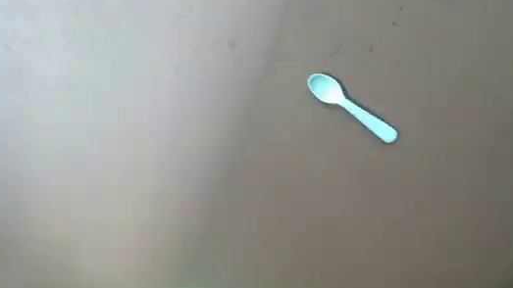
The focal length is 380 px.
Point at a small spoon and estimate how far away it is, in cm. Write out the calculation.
Pixel: (350, 106)
Edge pixels: (309, 77), (397, 136)
Size in pixels = √((397 − 309)² + (136 − 77)²) = 106 px
True size ≈ 15.5 cm
Distance from the camera = focal length × true size / size in pixels = 380 × 15.5 / 106 = 55.6 cm
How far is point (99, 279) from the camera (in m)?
0.647
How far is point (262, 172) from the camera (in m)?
0.573
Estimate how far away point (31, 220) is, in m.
0.587
